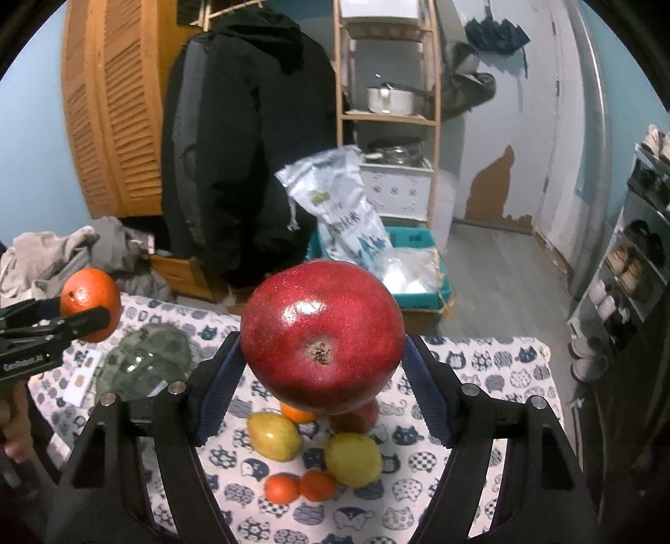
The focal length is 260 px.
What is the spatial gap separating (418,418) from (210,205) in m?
0.632

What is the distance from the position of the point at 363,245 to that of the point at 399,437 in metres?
0.438

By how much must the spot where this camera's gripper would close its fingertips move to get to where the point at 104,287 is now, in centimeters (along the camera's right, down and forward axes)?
(-18.7, -2.2, 3.1)

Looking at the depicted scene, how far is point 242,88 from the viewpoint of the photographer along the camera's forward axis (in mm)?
497

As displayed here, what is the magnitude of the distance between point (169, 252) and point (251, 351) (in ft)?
3.705

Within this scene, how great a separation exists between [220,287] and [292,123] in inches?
28.67

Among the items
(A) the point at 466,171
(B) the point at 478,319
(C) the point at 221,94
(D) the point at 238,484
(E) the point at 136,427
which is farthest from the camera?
(A) the point at 466,171

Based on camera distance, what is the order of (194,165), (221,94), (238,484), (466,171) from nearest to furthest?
(238,484), (221,94), (194,165), (466,171)

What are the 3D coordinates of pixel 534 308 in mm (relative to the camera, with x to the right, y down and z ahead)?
(996, 179, 915)

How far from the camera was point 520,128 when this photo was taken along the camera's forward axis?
1.041 metres

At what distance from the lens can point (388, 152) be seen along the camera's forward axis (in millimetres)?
775

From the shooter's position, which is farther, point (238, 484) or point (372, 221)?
point (372, 221)

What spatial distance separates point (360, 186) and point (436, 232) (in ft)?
2.091

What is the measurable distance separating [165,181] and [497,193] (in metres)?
1.763

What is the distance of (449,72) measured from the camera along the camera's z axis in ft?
1.760

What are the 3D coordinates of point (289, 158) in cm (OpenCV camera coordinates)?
(-8.4, -28.0, 59.8)

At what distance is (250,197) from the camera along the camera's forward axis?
0.646 m

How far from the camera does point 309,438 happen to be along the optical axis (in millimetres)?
315

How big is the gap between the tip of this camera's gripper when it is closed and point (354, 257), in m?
0.511

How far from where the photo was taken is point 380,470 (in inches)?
9.64

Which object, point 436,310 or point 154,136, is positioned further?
point 154,136

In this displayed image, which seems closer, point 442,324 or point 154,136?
point 154,136

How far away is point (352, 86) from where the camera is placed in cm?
81.6

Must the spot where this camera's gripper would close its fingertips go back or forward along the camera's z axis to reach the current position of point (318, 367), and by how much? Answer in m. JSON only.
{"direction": "back", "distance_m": 0.037}

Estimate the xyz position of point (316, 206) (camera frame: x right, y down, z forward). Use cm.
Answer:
(-1.7, -14.3, 56.1)

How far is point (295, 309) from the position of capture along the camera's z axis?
9.6cm

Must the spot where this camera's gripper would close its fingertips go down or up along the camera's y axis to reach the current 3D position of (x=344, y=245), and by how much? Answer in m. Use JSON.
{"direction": "up", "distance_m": 0.096}
